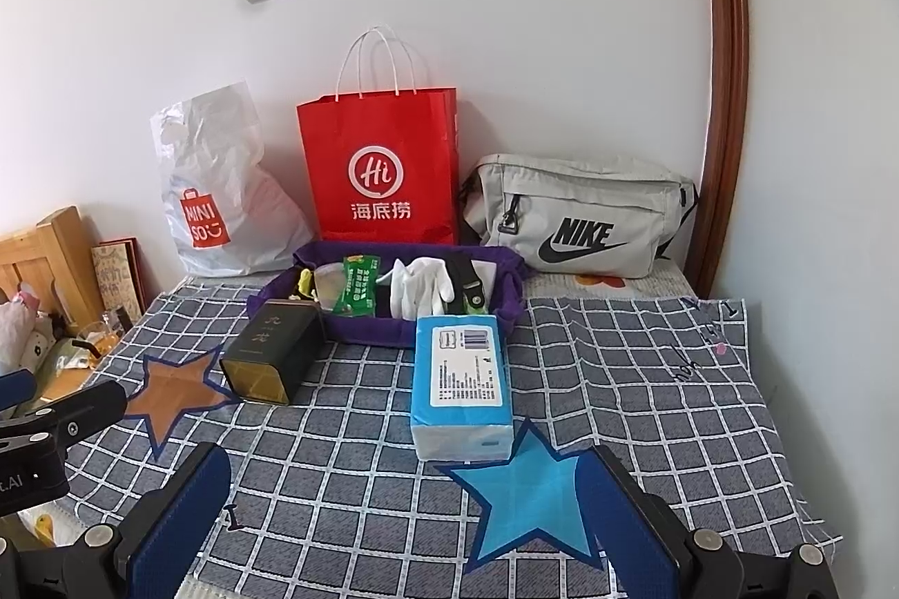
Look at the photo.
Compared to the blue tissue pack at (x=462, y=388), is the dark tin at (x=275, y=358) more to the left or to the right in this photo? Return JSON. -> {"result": "left"}
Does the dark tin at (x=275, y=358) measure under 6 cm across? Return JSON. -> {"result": false}
